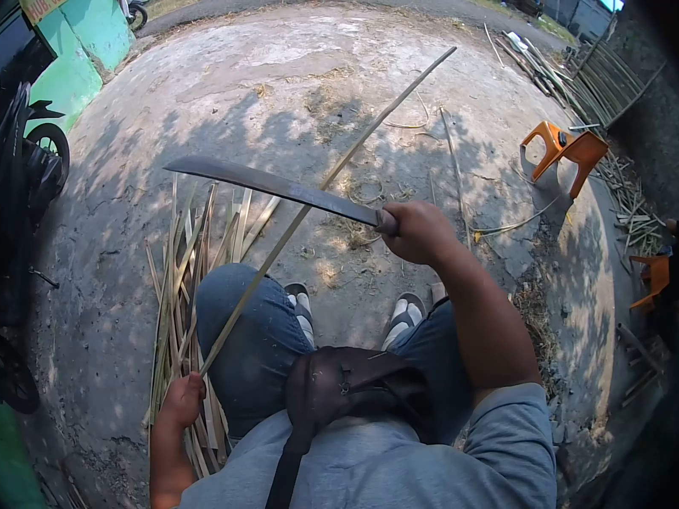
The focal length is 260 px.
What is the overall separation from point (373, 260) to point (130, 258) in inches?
34.45

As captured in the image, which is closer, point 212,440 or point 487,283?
point 487,283

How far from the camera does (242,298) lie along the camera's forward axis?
1.100 feet

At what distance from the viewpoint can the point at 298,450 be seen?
0.20 m

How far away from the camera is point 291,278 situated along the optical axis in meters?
0.78

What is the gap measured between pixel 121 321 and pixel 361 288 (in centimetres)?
83.6

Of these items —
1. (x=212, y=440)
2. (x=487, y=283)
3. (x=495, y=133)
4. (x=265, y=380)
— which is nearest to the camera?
(x=487, y=283)

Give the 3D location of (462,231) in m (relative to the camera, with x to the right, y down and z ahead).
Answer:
(0.455, -0.085, 0.888)

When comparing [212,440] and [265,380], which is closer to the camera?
[265,380]

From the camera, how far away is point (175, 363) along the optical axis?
0.61 m

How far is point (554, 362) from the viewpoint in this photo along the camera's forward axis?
0.75 meters

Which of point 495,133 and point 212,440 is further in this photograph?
point 495,133

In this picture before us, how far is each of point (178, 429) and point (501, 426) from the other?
1.510ft

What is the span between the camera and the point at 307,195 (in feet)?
1.05

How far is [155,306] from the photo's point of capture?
69.3 centimetres

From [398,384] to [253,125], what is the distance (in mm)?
1091

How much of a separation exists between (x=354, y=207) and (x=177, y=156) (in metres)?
0.96

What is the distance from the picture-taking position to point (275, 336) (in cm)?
37.5

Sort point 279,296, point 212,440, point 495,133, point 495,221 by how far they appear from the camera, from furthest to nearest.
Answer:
1. point 495,133
2. point 495,221
3. point 212,440
4. point 279,296

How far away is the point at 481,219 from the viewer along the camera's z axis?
898mm

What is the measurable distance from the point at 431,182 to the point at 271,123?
706 millimetres

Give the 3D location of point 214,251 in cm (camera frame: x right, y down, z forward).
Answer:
(-40.6, -1.2, 78.3)

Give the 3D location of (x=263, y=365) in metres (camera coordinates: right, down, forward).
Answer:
(-0.112, 0.166, 0.353)
